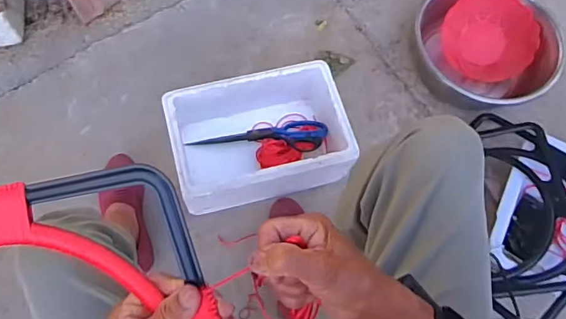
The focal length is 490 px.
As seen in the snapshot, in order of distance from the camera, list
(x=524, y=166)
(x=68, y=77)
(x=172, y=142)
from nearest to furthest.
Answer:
(x=172, y=142), (x=524, y=166), (x=68, y=77)

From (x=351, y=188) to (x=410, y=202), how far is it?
0.681 feet

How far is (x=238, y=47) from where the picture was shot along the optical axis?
1.15 metres

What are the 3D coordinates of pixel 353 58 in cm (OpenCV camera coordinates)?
(16.9, -24.1, 116.4)

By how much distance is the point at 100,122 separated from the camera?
109.3 cm

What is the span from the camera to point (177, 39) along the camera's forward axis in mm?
1132

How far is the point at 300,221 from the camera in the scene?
0.41 m

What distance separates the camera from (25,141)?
1.07m

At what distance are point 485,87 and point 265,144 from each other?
574mm

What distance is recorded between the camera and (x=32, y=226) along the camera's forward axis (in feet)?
1.25

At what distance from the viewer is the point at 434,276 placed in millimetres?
564

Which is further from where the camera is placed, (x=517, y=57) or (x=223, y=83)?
(x=517, y=57)

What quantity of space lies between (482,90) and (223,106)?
63.9 centimetres

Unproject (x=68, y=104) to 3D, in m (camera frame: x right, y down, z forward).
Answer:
(-0.494, -0.126, 1.094)

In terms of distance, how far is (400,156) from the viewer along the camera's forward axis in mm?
612

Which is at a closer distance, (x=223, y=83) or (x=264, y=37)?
(x=223, y=83)

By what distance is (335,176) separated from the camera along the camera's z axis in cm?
92.6

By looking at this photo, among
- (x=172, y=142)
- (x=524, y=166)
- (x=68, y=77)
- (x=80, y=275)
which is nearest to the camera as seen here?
(x=80, y=275)

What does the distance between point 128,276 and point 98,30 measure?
94.7cm

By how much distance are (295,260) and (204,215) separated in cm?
63.3

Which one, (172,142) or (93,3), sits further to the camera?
(93,3)

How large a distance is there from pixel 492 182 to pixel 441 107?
0.20 m

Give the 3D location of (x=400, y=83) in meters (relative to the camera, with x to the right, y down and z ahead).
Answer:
(0.278, -0.180, 1.165)
